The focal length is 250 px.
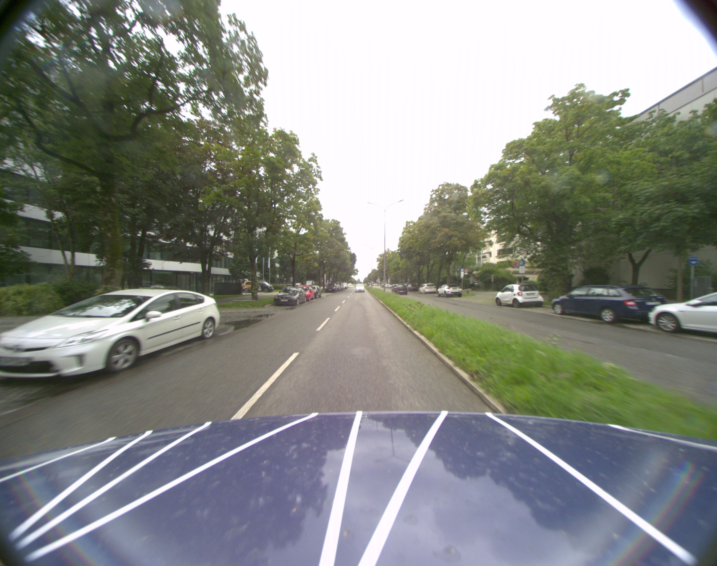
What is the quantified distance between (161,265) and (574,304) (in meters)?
38.9

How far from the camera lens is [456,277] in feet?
197

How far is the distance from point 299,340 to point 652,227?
45.1ft

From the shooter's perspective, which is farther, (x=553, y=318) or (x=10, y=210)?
(x=10, y=210)

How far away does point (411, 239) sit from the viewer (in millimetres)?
40718

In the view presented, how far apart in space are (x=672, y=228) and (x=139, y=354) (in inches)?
657

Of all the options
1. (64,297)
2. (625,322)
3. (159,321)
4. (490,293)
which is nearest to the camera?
(159,321)

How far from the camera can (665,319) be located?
8089mm

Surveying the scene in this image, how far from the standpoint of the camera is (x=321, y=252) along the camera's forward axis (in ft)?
144

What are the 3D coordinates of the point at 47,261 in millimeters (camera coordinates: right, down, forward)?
(-25182, -1948, 20279)

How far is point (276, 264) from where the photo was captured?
5721cm

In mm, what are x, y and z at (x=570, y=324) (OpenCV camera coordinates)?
(8567, 1595, 10260)

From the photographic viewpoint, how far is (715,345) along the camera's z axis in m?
6.95

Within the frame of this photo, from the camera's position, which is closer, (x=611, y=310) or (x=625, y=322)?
(x=611, y=310)

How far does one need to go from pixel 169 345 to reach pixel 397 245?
1907 inches

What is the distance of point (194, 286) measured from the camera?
3890 cm

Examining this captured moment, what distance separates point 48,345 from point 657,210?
17707 millimetres

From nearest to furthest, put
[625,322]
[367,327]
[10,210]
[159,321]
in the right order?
[159,321] → [367,327] → [625,322] → [10,210]

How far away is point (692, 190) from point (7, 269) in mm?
32346

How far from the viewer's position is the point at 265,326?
1040cm

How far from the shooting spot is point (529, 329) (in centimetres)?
908

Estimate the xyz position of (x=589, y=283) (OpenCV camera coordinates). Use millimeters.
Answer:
(22645, -221, 24784)

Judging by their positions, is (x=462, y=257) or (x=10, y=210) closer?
(x=10, y=210)
